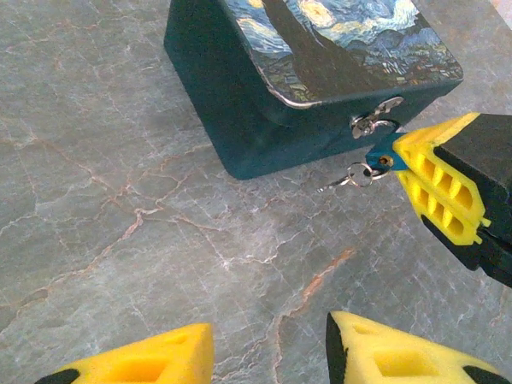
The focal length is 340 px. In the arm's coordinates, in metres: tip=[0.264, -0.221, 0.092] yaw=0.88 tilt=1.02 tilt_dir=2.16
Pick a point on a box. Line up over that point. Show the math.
Box: at (286, 77)
Where the gripper would land: (197, 355)
Gap right in the picture ≈ 0.012 m
Gap up in the picture ≈ 0.114 m
Picture right, in the arm's axes = (cos(yaw), sin(yaw)) = (cos(0.88), sin(0.88)) = (0.637, 0.771)
Picture up, in the arm's axes = (-sin(yaw), cos(yaw)) = (-0.771, 0.637)
Move = gap right * picture right + gap up * picture up = 0.012 * (0.637, 0.771) + 0.114 * (-0.771, 0.637) = (-0.080, 0.082) m
Goal = tip + move = (0.264, -0.221) + (-0.080, 0.082) = (0.184, -0.139) m
Length of the move = sqrt((-0.080)^2 + 0.082^2) = 0.115 m
Lined up to begin with (within 0.02 m)? 0.115 >= 0.02, so no
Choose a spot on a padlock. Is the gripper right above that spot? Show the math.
Padlock: at (382, 157)
Where the gripper would land: (197, 355)
Gap right in the picture ≈ 0.077 m
Gap up in the picture ≈ 0.098 m
Picture right, in the arm's axes = (cos(yaw), sin(yaw)) = (cos(0.88), sin(0.88)) = (0.637, 0.771)
Picture up, in the arm's axes = (-sin(yaw), cos(yaw)) = (-0.771, 0.637)
Move = gap right * picture right + gap up * picture up = 0.077 * (0.637, 0.771) + 0.098 * (-0.771, 0.637) = (-0.027, 0.122) m
Goal = tip + move = (0.264, -0.221) + (-0.027, 0.122) = (0.237, -0.099) m
Length of the move = sqrt((-0.027)^2 + 0.122^2) = 0.125 m
Lined up (within 0.02 m)? 0.125 >= 0.02, so no
